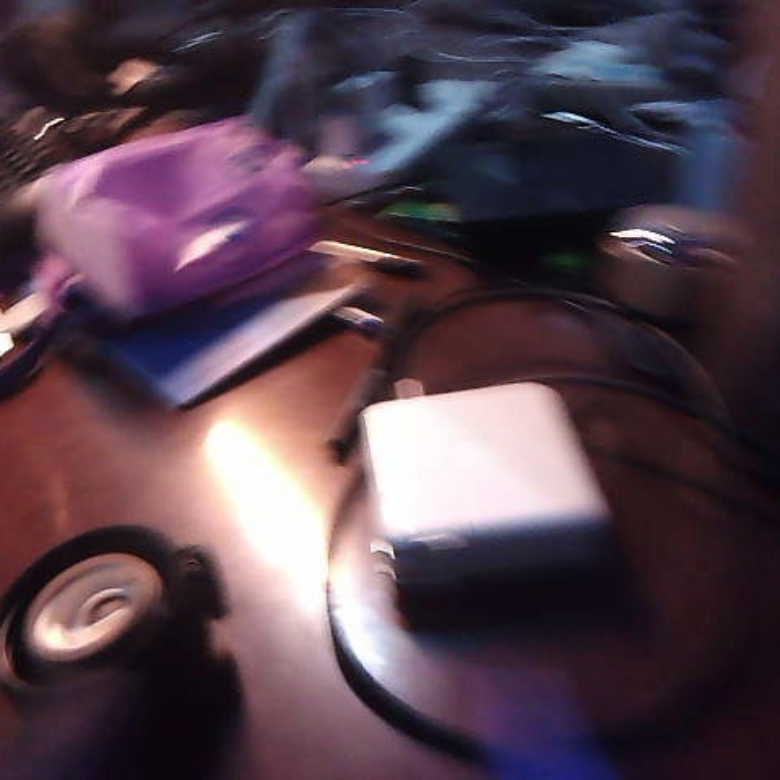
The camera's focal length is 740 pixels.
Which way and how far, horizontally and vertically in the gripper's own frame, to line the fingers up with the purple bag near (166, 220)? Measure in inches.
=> To center the purple bag near (166, 220) on the tool axis, the gripper moves 4.6in to the left and 2.1in down.
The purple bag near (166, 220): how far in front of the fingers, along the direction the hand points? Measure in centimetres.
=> About 33.6cm, forward only.
